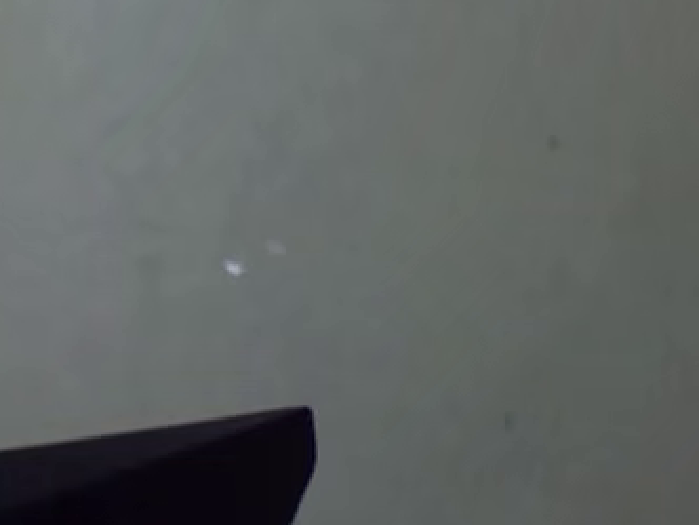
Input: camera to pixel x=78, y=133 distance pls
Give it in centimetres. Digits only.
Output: 45.8
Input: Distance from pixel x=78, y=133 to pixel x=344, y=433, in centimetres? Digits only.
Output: 25.8
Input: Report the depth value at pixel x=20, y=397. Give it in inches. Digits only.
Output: 18.4
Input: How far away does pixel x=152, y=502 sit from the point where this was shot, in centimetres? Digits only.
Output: 6.9
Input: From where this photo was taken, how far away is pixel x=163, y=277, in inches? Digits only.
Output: 17.7
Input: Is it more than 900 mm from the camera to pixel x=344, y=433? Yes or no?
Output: No
